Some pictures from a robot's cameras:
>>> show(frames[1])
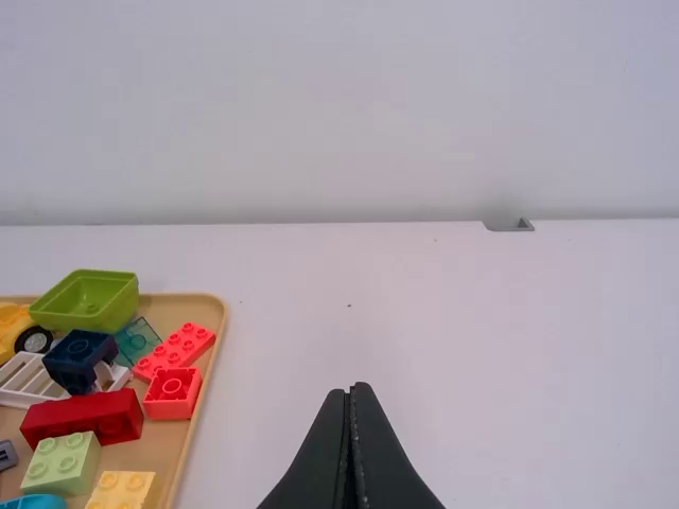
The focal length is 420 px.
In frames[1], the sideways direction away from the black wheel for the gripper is right.
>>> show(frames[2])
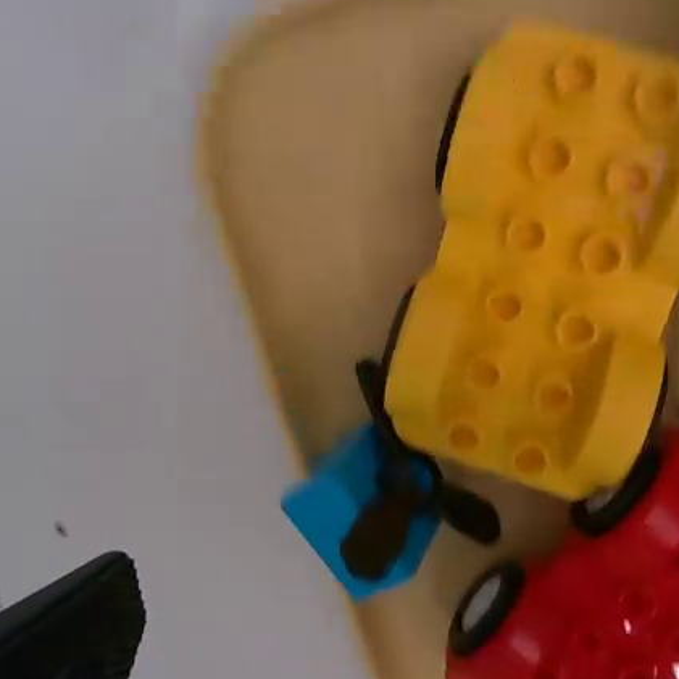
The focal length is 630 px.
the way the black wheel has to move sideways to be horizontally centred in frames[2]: left.
